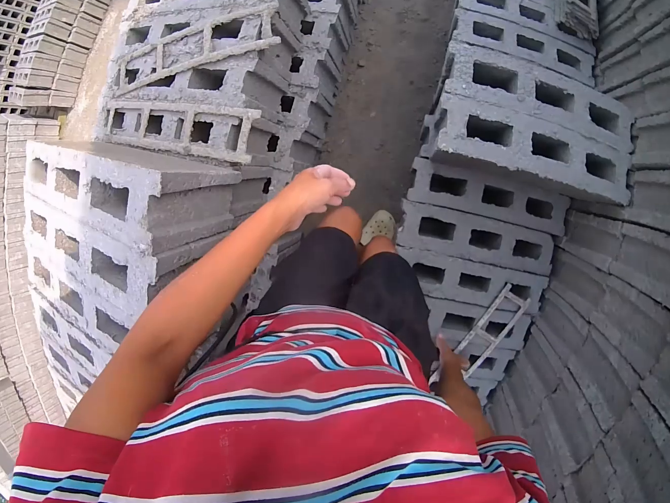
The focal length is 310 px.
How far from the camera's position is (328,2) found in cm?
56.1

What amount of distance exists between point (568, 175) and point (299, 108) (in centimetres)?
55.9

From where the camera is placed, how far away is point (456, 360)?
63.1cm

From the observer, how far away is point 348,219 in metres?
0.642

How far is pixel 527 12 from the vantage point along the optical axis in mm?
504

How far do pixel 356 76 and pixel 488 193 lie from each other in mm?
692

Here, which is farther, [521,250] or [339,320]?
[521,250]

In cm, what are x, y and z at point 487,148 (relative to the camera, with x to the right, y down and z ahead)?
(24.0, -15.7, 42.9)

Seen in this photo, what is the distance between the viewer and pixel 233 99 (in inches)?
17.74

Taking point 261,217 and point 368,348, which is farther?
point 261,217

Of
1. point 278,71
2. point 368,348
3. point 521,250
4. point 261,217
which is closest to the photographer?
point 368,348

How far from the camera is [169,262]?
0.332m

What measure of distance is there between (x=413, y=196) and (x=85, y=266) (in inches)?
25.10

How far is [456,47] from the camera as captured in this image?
40.4 cm

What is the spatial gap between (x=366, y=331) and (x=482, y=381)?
0.574m

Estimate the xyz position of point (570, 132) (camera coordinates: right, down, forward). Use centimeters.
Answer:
(40.4, -19.5, 39.0)

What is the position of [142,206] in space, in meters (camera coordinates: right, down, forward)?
(-0.208, -0.047, 0.290)

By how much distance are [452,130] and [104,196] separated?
52.2cm

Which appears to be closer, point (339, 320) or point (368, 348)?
point (368, 348)

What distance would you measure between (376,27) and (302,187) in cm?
101.0

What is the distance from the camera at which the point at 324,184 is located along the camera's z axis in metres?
0.365

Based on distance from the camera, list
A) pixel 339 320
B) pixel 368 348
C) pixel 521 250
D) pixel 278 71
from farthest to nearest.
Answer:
pixel 521 250, pixel 278 71, pixel 339 320, pixel 368 348

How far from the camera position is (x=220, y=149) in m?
0.465
